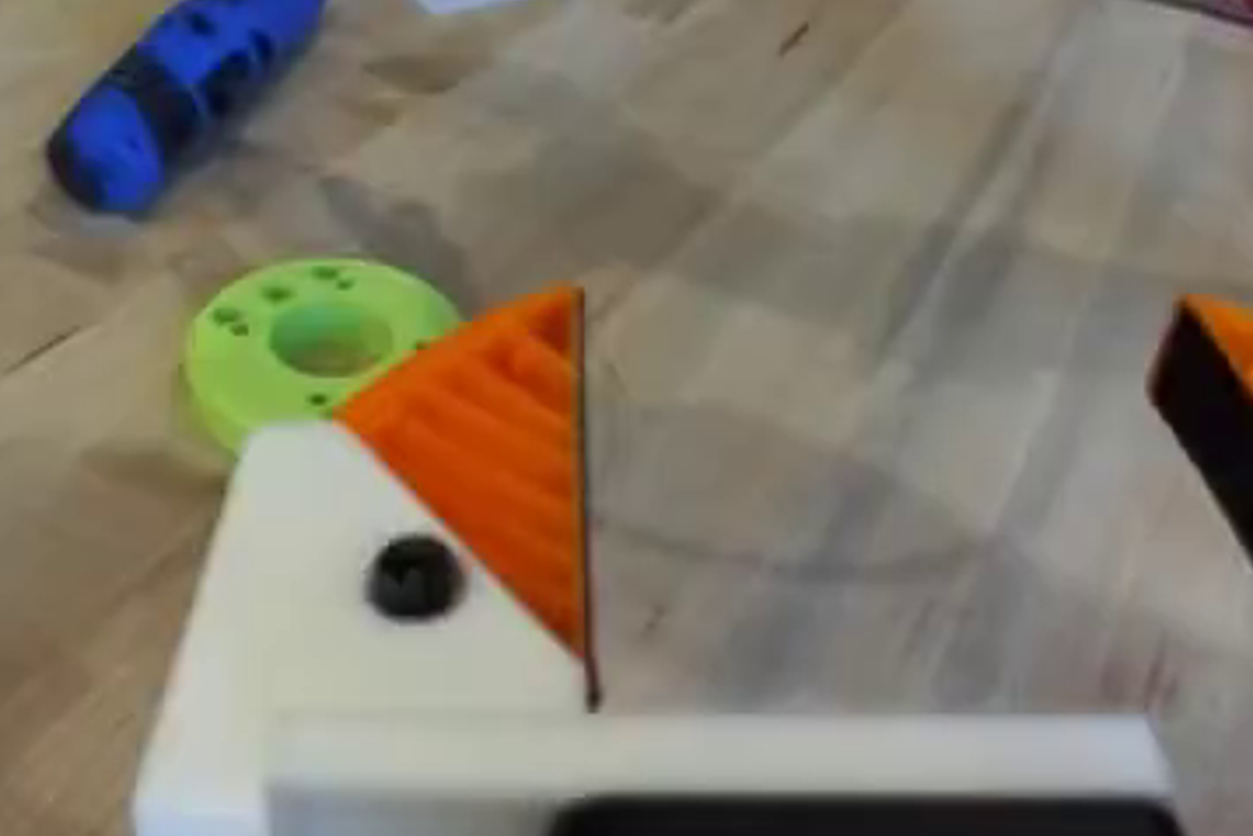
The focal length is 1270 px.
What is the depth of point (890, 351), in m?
0.459
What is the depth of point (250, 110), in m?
0.538
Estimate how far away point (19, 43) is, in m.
0.559
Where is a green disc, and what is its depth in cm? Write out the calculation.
Location: (309, 323)
Opposite edges: (189, 394), (417, 280)
Apparent size = √((417 − 189)² + (394 − 280)²) = 255 px
Physical size ≈ 8.4 cm
Distance = focal length × physical size ÷ apparent size = 1270 × 8.4 ÷ 255 = 41.8 cm
